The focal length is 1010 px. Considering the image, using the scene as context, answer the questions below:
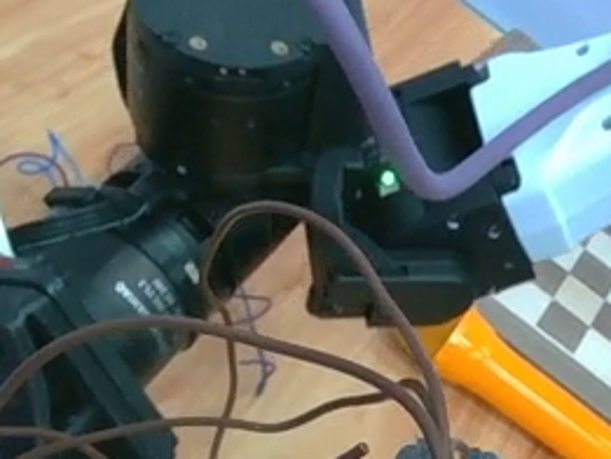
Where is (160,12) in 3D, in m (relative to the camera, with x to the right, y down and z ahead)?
(-0.037, -0.057, 0.288)

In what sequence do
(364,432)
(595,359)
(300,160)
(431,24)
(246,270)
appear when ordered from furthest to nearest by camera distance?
1. (431,24)
2. (595,359)
3. (364,432)
4. (246,270)
5. (300,160)

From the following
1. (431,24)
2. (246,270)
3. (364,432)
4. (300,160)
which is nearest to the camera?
(300,160)

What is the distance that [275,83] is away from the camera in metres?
0.292

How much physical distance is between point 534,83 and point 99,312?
16.6 cm

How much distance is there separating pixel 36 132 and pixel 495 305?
0.294 metres

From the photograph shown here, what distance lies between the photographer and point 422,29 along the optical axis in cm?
82.7

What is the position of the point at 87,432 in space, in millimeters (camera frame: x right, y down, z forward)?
(-53, 51, 258)

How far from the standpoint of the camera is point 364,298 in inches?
13.83

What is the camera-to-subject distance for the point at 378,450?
1.868ft

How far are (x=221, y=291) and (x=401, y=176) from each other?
70mm

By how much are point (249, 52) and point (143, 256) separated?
0.238 feet

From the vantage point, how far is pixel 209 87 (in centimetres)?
28.9

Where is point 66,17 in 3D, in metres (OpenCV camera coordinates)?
(-0.149, -0.134, 0.700)

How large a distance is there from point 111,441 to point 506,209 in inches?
6.07

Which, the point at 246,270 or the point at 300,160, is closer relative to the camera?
the point at 300,160

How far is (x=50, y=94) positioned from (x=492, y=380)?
31.9cm

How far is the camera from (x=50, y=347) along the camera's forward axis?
9.71 inches

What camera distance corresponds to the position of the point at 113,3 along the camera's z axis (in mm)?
724

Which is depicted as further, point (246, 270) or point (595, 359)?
point (595, 359)

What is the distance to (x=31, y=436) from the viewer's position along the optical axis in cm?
25.3

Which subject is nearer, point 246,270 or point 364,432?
point 246,270

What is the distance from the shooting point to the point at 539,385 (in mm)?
590
